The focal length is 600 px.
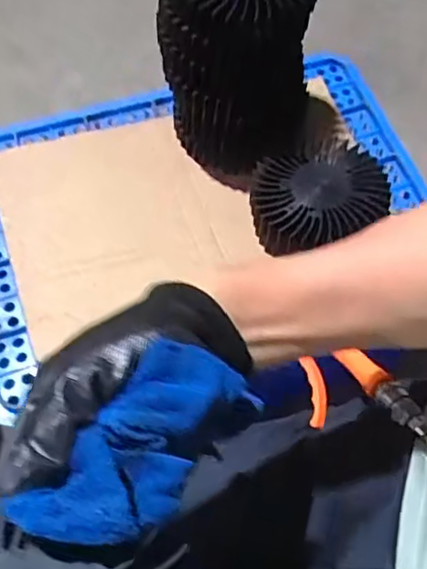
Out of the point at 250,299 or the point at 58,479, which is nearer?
the point at 58,479

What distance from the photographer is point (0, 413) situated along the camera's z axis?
0.63 m

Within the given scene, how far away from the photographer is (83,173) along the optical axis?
769 millimetres

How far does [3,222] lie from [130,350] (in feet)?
1.70

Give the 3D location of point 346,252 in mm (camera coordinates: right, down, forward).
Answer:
(76, -17, 341)

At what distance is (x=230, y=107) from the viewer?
2.282 feet

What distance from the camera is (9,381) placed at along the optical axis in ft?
2.10

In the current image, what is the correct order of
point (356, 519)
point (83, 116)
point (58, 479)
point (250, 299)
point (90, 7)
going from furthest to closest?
point (90, 7), point (83, 116), point (356, 519), point (250, 299), point (58, 479)

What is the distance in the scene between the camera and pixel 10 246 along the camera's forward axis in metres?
0.71

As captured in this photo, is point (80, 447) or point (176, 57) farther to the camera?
point (176, 57)

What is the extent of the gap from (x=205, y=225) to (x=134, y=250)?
3.63 inches

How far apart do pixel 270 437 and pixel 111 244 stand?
1.093 feet

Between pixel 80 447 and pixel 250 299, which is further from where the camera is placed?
pixel 250 299

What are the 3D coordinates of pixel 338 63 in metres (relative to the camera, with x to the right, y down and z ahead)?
(0.173, -0.299, 0.859)

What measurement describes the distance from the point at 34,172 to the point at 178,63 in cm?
22.9

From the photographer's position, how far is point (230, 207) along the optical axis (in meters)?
0.75

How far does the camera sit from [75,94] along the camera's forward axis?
4.011 ft

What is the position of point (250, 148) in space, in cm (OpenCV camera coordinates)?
(4.6, -16.1, 74.4)

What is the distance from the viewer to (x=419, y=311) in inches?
13.28

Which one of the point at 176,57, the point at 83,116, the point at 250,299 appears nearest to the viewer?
the point at 250,299

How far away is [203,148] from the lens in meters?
0.76

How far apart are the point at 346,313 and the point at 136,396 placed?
13.1 centimetres

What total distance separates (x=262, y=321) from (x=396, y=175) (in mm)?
517
